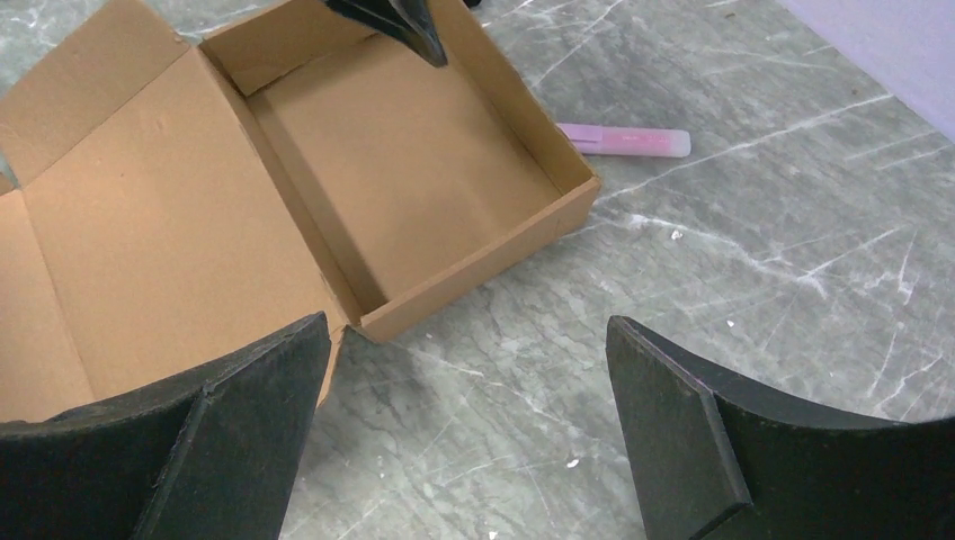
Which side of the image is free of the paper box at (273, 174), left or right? right
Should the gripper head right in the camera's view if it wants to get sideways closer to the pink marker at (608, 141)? yes
